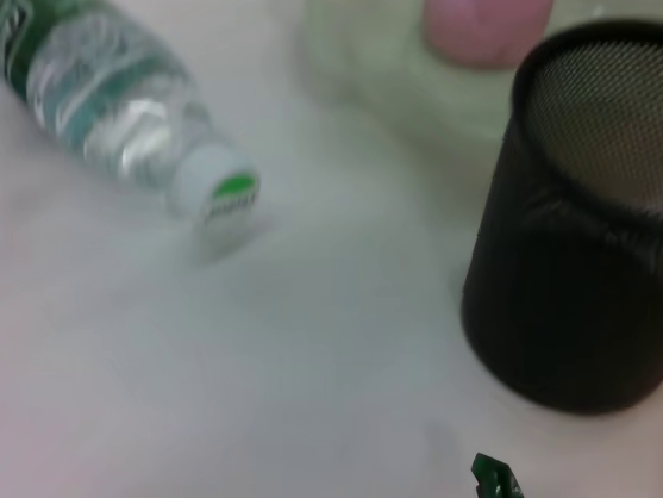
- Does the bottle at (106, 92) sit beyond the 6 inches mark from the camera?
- yep
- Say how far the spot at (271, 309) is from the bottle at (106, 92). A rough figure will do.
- 4 inches
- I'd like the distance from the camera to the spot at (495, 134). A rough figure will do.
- 13 inches
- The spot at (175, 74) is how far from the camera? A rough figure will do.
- 12 inches
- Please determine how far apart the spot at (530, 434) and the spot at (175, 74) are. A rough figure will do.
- 8 inches
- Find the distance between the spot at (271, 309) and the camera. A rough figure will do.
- 11 inches
